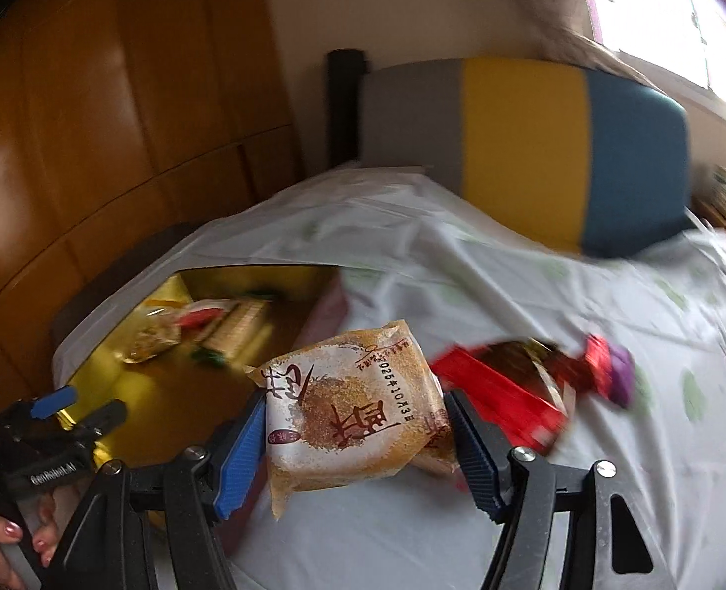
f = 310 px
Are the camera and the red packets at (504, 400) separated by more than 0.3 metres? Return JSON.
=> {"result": false}
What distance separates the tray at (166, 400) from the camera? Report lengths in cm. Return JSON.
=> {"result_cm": 25.3}
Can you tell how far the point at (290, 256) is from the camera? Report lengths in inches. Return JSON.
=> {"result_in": 17.6}
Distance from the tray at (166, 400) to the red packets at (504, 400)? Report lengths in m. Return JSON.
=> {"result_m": 0.306}
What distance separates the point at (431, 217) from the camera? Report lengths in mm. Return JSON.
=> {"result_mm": 440}
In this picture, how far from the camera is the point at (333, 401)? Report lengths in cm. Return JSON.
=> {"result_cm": 10.0}
